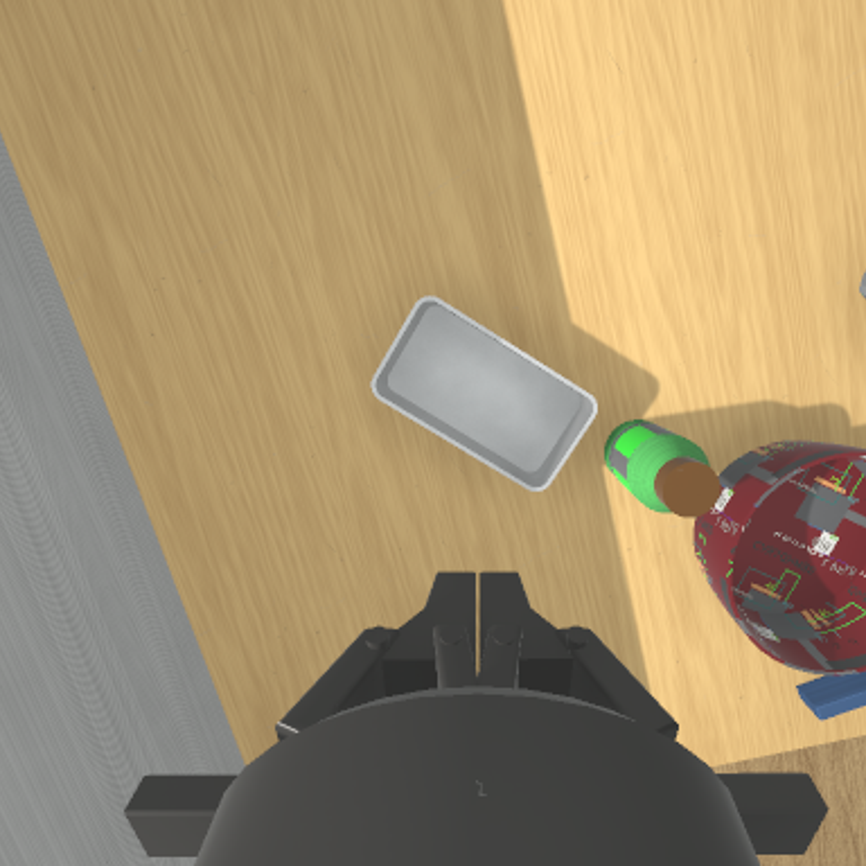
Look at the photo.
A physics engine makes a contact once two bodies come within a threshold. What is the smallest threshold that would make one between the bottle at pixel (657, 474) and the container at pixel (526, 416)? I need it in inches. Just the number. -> 1.0
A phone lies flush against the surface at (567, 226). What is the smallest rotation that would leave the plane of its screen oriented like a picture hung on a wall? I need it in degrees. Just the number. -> 90
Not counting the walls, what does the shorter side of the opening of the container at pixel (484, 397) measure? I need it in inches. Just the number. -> 2.6
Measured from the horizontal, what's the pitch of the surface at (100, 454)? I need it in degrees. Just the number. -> 90
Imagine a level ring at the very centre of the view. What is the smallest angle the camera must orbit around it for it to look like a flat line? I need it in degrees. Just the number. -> 78
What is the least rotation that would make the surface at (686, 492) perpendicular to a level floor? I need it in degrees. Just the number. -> 90
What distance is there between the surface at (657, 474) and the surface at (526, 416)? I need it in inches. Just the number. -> 4.1
